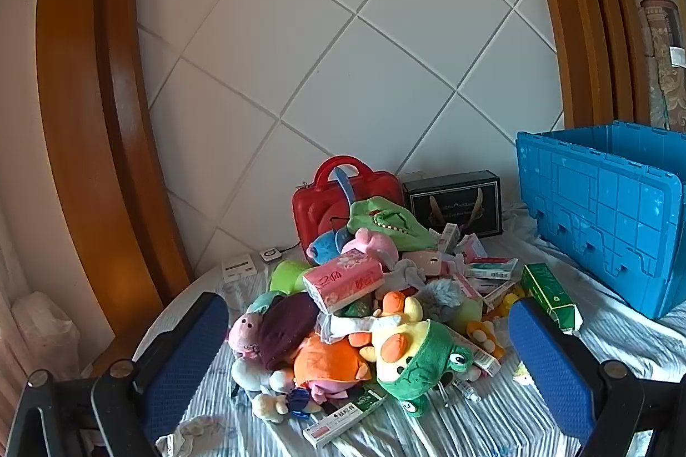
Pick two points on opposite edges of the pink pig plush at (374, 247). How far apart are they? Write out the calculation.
Actual span ≈ 9.1 cm
Opposite edges: (352, 239), (398, 256)
Apparent span = √((398 − 352)² + (256 − 239)²) = 49 px
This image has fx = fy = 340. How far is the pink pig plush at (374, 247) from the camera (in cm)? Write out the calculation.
Depth = focal length × actual span / apparent span = 340 × 9.1 / 49 = 63.1 cm
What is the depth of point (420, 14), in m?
0.994
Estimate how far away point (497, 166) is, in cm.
116.7
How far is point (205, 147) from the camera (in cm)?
101.1
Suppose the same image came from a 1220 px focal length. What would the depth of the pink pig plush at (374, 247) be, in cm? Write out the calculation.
Depth = focal length × actual span / apparent span = 1220 × 9.1 / 49 = 226.6 cm
